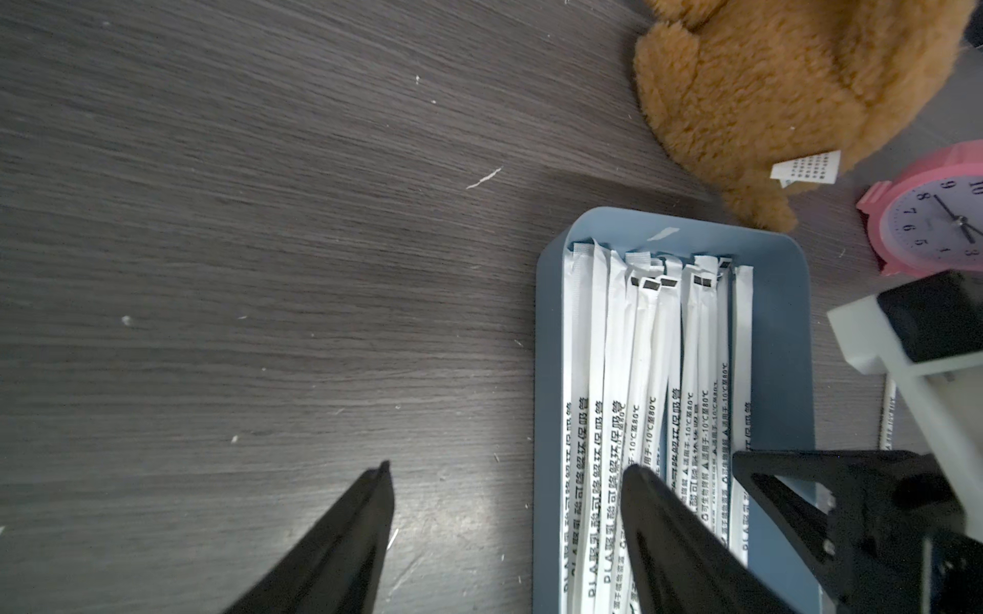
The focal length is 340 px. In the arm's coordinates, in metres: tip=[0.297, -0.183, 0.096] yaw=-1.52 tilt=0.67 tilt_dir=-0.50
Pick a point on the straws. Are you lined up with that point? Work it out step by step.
Straws: at (638, 362)
Where the gripper would land if lowered vertically: (434, 420)
Offset right in the picture: about 0.118 m
Offset up in the picture: about 0.024 m
Picture right, in the arm's axes = (cos(yaw), sin(yaw)) = (cos(-1.52), sin(-1.52)) = (0.051, -0.999)
Picture up, in the arm's axes = (-sin(yaw), cos(yaw)) = (0.999, 0.051)
Move = offset right * picture right + offset up * picture up = 0.118 * (0.051, -0.999) + 0.024 * (0.999, 0.051) = (0.030, -0.117) m
New position = tip + move = (0.297, -0.183) + (0.030, -0.117) = (0.327, -0.300) m
Distance to move = sqrt(0.030^2 + (-0.117)^2) = 0.121 m
Lined up (within 0.02 m)? 0.121 >= 0.02, so no
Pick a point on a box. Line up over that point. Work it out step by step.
Box: at (549, 372)
Where the gripper would land if lowered vertically: (434, 420)
Offset right in the picture: about 0.056 m
Offset up in the picture: about 0.021 m
Picture right, in the arm's axes = (cos(yaw), sin(yaw)) = (cos(-1.52), sin(-1.52)) = (0.051, -0.999)
Picture up, in the arm's axes = (-sin(yaw), cos(yaw)) = (0.999, 0.051)
Move = offset right * picture right + offset up * picture up = 0.056 * (0.051, -0.999) + 0.021 * (0.999, 0.051) = (0.024, -0.055) m
New position = tip + move = (0.297, -0.183) + (0.024, -0.055) = (0.321, -0.238) m
Distance to move = sqrt(0.024^2 + (-0.055)^2) = 0.060 m
Already lined up (within 0.02 m)? 0.060 >= 0.02, so no
